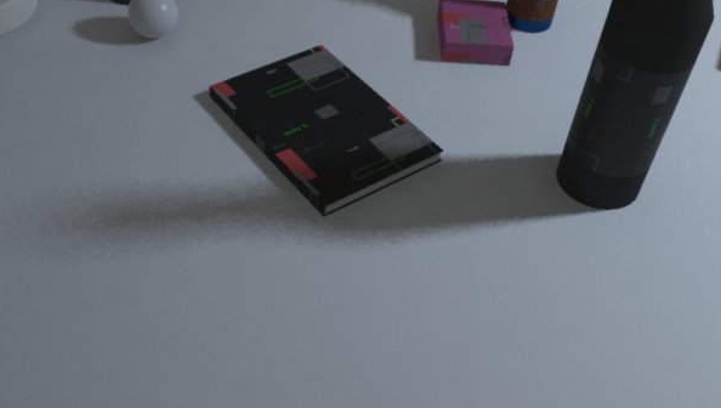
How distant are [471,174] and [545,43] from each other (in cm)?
24.3

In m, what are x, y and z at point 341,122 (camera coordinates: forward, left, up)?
(0.814, 0.018, 0.078)

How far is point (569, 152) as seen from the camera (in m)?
0.766

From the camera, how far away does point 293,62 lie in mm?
875

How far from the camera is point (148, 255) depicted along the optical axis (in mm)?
696

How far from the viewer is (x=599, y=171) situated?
2.452 ft

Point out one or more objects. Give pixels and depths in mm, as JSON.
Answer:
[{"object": "book", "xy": [324, 128], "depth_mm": 806}, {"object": "ball", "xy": [152, 12], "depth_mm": 873}, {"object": "box", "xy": [473, 32], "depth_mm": 915}]

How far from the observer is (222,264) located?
0.696 meters

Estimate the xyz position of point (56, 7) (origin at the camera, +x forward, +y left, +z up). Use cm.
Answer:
(93.7, 33.8, 21.8)

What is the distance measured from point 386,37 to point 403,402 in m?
0.461

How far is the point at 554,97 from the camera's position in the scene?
887 mm

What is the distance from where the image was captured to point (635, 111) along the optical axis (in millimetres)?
696

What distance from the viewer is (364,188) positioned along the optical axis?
75.8 cm

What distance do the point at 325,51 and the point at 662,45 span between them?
358 millimetres
